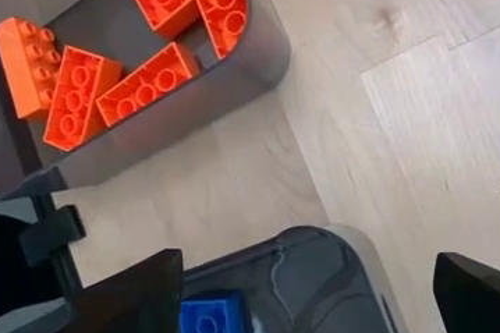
**Question:** How far are you from the small blue block at 212,326? Measure from the fingertips. [inches] Use a full sentence.
**Answer:** The distance separating the small blue block at 212,326 from the fingertips is 6.6 inches.

**Question:** How far left/right, up/down and in/out from the fingertips is the orange block at 27,52? [inches] Use a full sentence.
**Answer:** My fingers reach the orange block at 27,52 once I move 6.7 inches to the left, 1.4 inches up and 8.2 inches forward.

